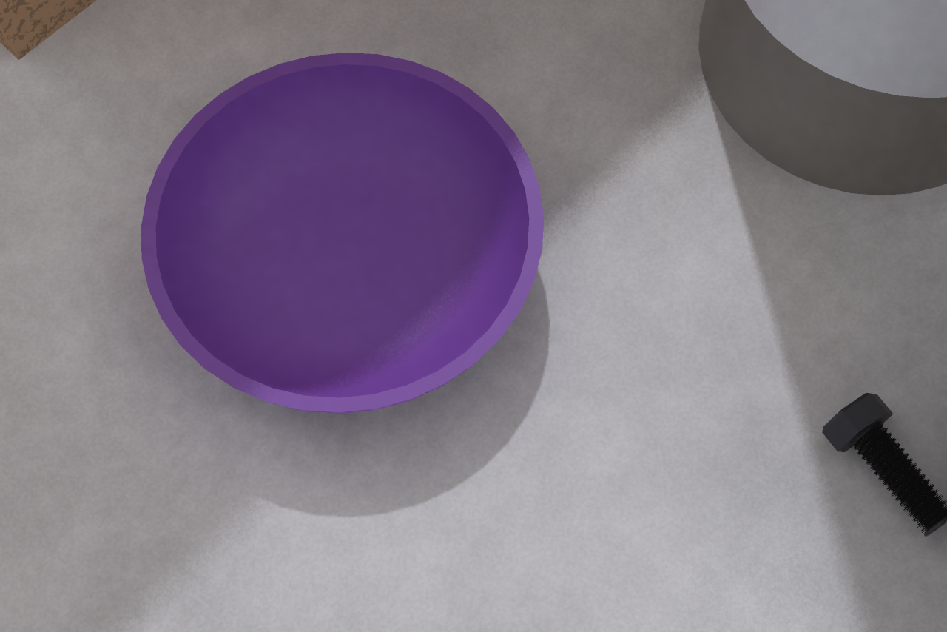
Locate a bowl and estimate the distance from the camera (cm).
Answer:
(342, 232), 31.6 cm

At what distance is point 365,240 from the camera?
0.316 meters

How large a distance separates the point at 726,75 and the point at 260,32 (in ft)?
0.354

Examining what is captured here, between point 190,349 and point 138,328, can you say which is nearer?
point 190,349

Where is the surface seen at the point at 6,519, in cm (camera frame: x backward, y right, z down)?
(-29.6, -9.4, 4.1)

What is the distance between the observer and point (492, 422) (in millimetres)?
303

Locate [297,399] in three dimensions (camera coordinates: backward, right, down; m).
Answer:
(-0.284, -0.034, 0.016)

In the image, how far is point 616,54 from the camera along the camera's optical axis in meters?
0.339

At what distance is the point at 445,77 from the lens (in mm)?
313

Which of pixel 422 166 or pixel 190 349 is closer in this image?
pixel 190 349

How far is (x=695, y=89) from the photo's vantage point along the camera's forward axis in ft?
1.098

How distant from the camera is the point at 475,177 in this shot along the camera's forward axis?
1.036 feet

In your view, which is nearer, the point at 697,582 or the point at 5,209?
the point at 697,582

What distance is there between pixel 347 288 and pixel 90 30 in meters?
0.093

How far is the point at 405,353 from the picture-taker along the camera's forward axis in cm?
30.4

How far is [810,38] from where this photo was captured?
284 millimetres

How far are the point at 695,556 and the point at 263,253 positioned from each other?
110 mm
